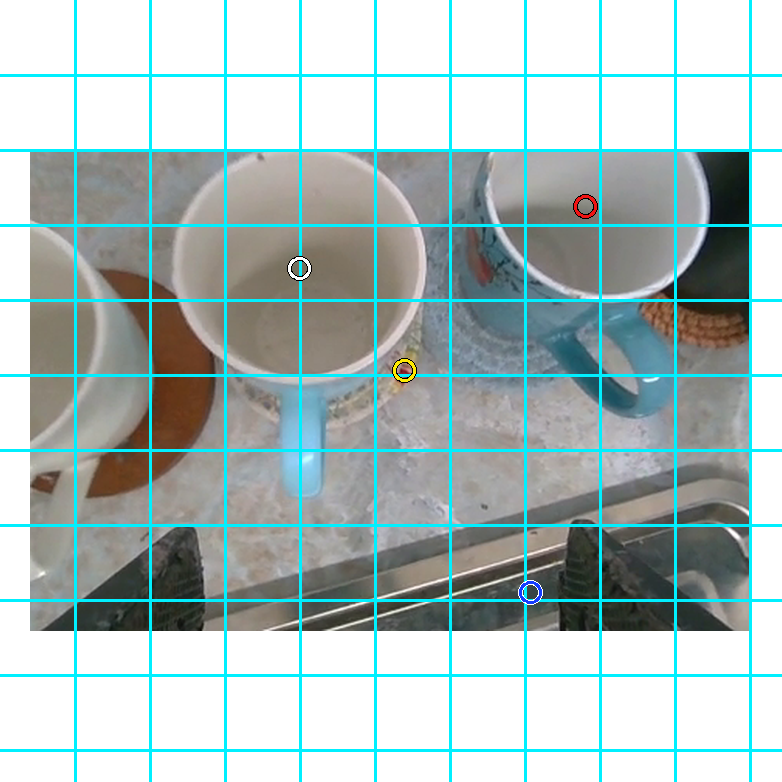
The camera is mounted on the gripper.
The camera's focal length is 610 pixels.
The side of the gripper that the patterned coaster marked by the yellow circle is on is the right.
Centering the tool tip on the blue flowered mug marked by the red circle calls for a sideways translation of 9 centimetres to the right.
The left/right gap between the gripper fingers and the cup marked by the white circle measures 4 centimetres to the left.
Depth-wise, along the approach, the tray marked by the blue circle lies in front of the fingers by 13 centimetres.
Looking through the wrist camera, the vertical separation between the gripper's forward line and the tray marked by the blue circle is 16 centimetres down.
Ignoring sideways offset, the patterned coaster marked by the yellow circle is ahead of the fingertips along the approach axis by 19 centimetres.
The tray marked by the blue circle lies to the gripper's right.
